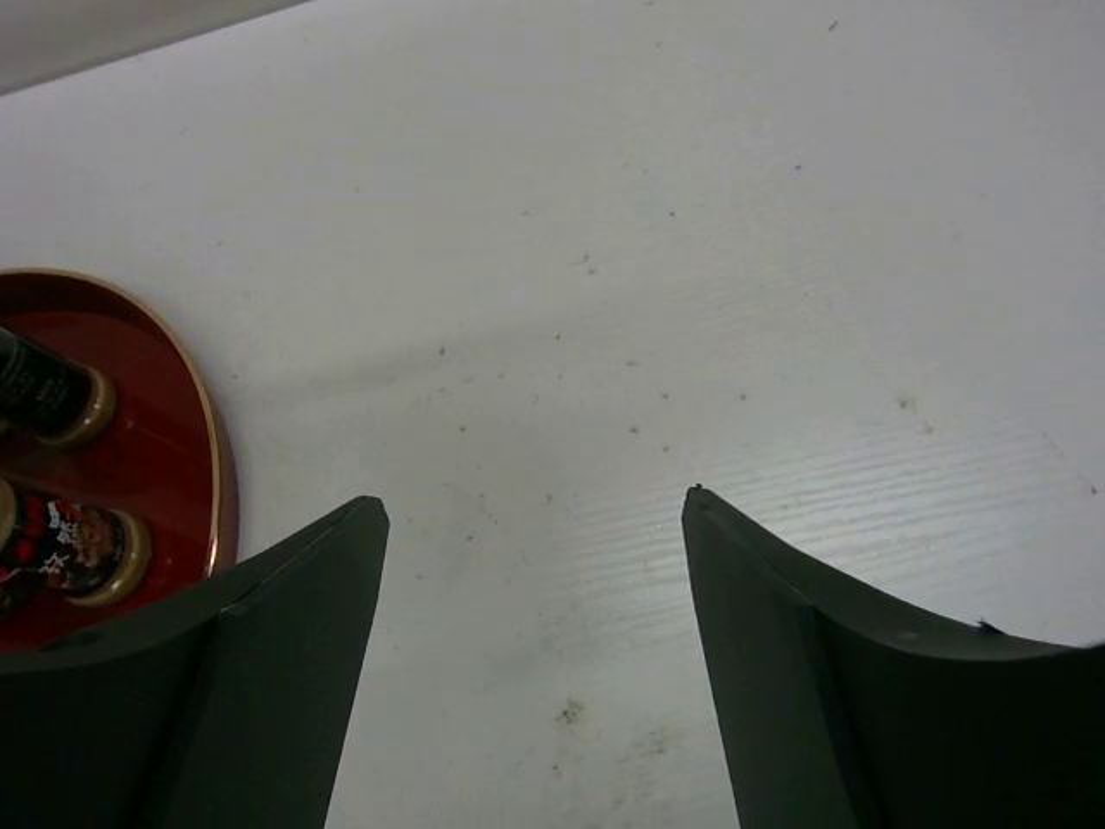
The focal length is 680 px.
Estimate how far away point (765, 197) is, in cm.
30.6
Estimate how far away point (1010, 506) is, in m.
0.239
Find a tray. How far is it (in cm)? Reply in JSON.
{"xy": [159, 465], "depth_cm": 30.6}
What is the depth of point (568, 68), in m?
0.358
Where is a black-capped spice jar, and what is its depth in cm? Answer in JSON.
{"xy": [87, 553], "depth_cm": 25.9}
